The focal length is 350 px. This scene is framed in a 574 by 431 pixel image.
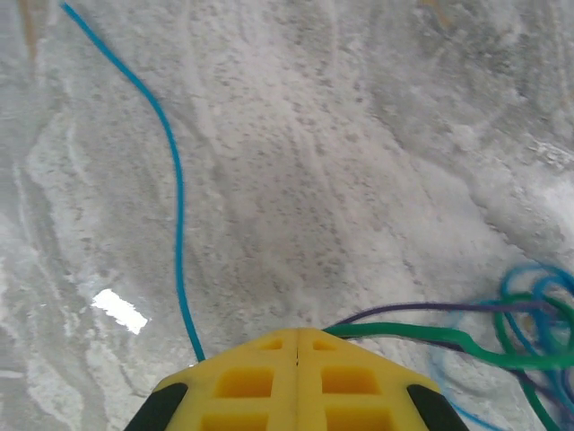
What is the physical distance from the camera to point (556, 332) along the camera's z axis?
0.397 feet

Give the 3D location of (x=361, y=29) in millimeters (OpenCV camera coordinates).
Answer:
(21, -56, 104)

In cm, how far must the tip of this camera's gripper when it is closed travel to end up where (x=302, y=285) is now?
2.3

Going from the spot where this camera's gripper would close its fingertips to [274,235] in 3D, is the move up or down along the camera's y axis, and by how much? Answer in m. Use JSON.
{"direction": "up", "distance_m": 0.029}

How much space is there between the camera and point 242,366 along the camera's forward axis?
7.1 centimetres

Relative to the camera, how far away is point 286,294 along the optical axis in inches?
4.39

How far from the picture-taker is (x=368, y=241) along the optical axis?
11.2cm

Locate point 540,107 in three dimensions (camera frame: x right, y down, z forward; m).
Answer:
(0.080, -0.035, 0.112)

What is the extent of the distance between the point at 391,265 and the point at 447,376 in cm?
4.5

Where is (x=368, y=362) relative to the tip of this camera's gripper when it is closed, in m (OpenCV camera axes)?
(0.014, -0.005, -0.022)

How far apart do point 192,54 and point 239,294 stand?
0.239 feet

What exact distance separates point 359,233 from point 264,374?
5.5 cm

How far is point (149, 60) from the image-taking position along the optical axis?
100mm

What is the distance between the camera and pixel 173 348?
110mm

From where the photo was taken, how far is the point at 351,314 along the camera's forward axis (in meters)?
0.114

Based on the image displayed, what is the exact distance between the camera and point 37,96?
0.099 metres

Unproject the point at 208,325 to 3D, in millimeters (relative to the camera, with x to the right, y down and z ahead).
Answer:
(-26, 34, 111)

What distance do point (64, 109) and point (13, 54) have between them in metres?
0.019

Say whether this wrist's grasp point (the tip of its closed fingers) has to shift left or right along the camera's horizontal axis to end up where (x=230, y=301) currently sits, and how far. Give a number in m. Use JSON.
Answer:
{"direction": "left", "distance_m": 0.021}

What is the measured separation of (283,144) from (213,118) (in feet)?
0.072

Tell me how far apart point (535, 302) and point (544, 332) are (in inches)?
0.47

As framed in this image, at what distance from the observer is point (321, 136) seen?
4.21 inches
